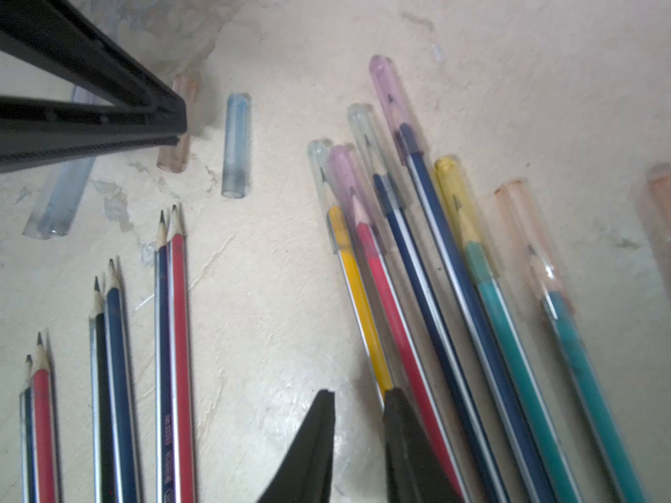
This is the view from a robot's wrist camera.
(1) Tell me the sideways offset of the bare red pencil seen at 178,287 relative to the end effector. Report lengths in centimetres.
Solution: 8.6cm left
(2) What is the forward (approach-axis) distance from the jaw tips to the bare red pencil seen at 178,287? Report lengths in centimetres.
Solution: 4.9cm
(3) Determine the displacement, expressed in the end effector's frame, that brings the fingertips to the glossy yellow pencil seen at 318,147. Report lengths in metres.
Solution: 0.020m left / 0.070m up / 0.069m forward
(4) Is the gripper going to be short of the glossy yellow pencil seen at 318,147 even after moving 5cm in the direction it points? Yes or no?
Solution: Yes
